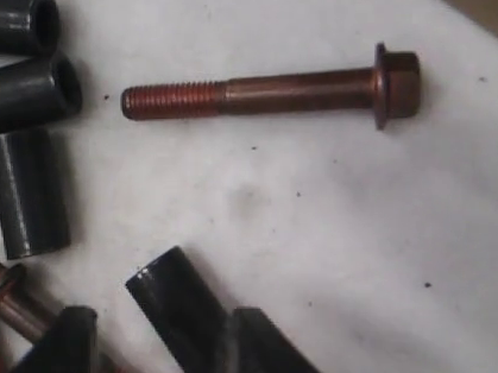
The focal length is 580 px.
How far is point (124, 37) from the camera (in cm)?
16.5
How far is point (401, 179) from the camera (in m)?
0.149
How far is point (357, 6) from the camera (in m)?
0.150
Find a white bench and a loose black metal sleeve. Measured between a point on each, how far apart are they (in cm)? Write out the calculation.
White bench: at (320, 236), depth ~ 15.3 cm
Loose black metal sleeve: at (180, 315), depth ~ 14.7 cm
Gap in the image plane ~ 4.2 cm
Depth gap = 15.3 - 14.7 = 0.6 cm
Straight-line distance = sqrt(gap in the image plane**2 + depth gap**2) = sqrt(4.2**2 + 0.6**2) = 4.2 cm
